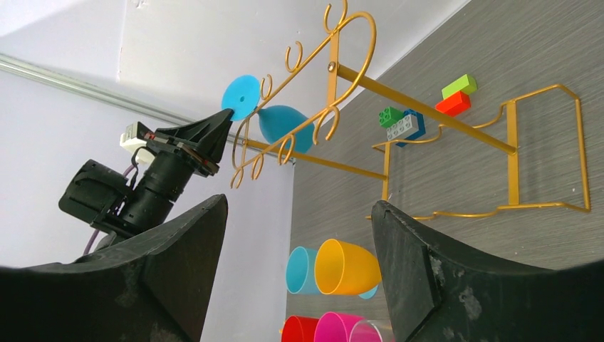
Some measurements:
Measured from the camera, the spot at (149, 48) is 75.7 cm away.
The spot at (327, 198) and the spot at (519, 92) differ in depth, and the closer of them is the spot at (519, 92).
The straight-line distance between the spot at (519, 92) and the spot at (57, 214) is 99.4 cm.
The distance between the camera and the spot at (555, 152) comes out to 39.4 cm.
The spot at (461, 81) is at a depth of 52.6 cm.
